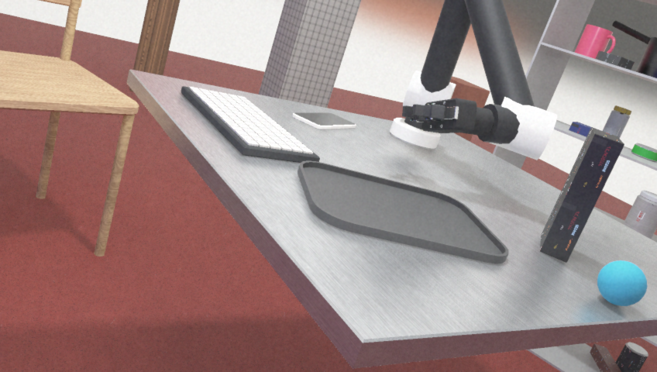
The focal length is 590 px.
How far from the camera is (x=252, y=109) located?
3.468 ft

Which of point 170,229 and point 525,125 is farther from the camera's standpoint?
point 170,229

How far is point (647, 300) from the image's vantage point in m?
0.811

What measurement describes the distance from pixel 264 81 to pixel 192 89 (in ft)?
4.230

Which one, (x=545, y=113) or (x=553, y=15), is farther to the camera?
(x=553, y=15)

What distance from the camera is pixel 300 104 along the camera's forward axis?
1332 millimetres

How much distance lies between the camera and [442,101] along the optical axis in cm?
97.5

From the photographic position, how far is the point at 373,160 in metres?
1.062

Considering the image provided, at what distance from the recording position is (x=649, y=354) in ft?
7.472

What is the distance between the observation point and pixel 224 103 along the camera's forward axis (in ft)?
3.394

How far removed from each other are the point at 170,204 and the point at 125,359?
921mm

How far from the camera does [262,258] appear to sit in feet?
6.602

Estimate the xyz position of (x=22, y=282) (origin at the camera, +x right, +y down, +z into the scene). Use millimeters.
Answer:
(-763, 241, 1482)

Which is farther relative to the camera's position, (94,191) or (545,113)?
(94,191)

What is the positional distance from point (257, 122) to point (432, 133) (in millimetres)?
469

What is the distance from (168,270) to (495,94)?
111.8 cm

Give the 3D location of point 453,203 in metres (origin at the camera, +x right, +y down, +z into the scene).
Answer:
(0.198, 0.028, 0.942)
